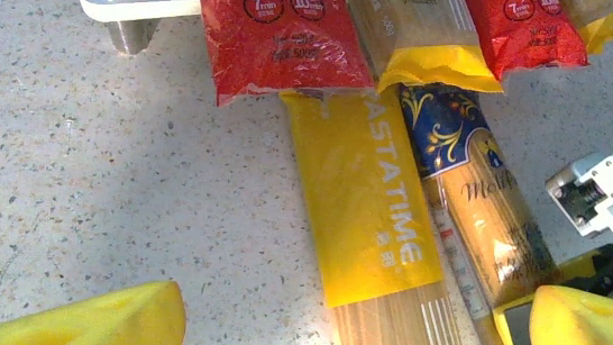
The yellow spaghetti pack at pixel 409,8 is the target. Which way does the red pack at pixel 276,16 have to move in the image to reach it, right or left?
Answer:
Right.
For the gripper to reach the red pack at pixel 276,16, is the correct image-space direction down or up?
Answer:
Up.
